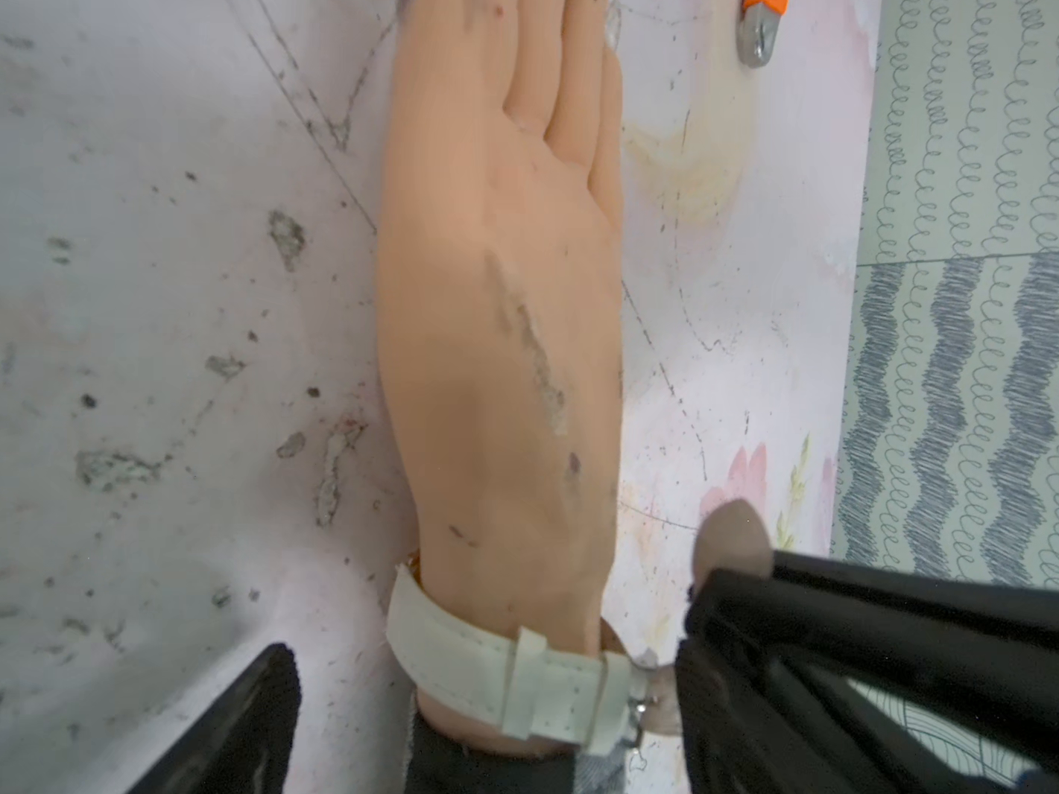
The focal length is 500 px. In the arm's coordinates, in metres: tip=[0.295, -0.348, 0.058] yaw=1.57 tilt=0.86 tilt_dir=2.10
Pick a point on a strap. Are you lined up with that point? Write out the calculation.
Strap: pixel (538, 691)
Going straight down, the gripper lands at: (484, 669)
Error right in the picture ≈ 0.008 m
Error up in the picture ≈ -0.005 m
Picture right, in the arm's axes = (cos(yaw), sin(yaw)) = (cos(1.57), sin(1.57)) = (0.001, 1.000)
Picture up, in the arm's axes = (-sin(yaw), cos(yaw)) = (-1.000, 0.001)
Move = error right × picture right + error up × picture up = 0.008 × (0.001, 1.000) + (-0.005) × (-1.000, 0.001) = (0.005, 0.008) m
New position = tip + move = (0.295, -0.348) + (0.005, 0.008) = (0.300, -0.340) m
Length of the move = √(0.005² + 0.008²) = 0.009 m
Lined up (within 0.02 m)? 0.009 < 0.02, so yes
